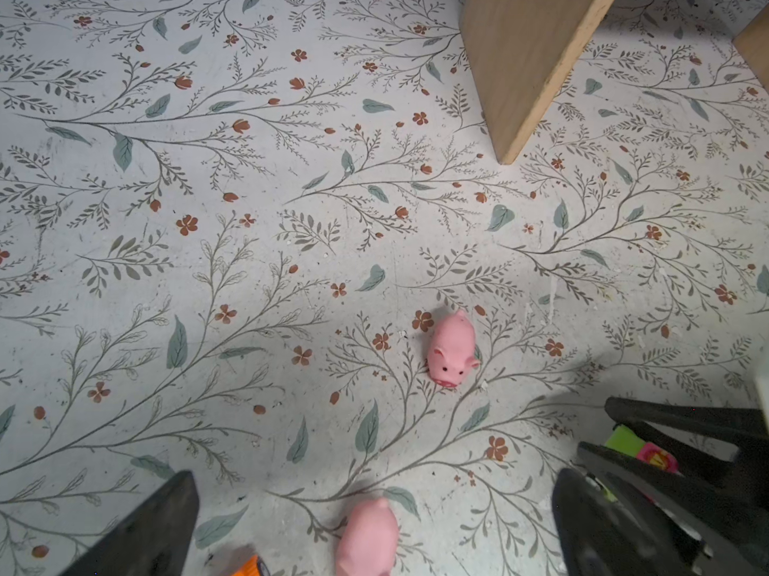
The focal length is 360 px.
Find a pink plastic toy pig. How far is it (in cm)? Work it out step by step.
Location: (366, 549)
Opposite edges: (337, 546), (396, 554)
Apparent size = sqrt((396 - 337)^2 + (554 - 546)^2) = 60 px
Actual size ≈ 3.2 cm
Distance from the camera = focal length * actual size / apparent size = 360 * 3.2 / 60 = 19.2 cm
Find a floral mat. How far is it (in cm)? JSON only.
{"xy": [141, 216], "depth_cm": 28.1}
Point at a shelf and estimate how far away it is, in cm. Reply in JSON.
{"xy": [526, 50], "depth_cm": 29.2}
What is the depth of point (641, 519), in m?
0.189
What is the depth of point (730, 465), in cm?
18.9
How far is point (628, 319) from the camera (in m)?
0.296
